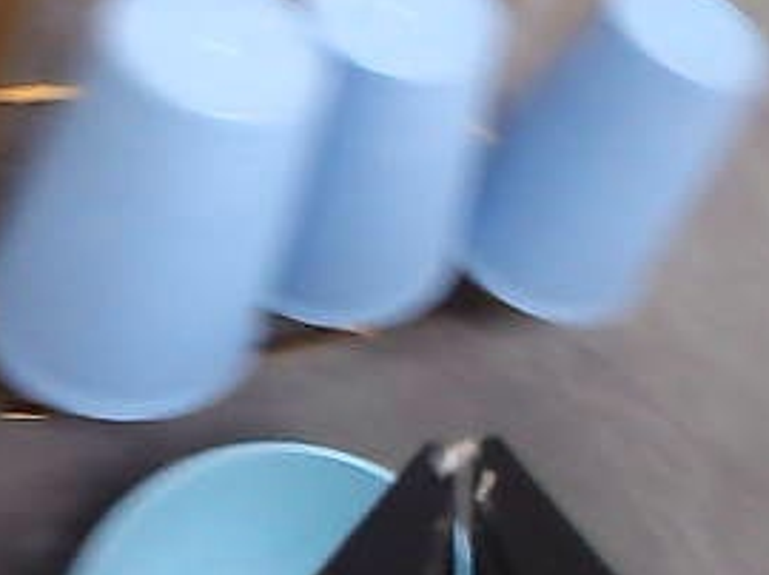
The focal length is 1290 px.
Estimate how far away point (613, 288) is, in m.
0.452
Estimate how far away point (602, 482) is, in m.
0.477
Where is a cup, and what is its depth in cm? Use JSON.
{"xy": [140, 234], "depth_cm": 32.5}
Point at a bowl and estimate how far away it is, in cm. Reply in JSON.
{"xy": [197, 562], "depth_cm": 36.5}
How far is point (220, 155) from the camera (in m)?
0.312
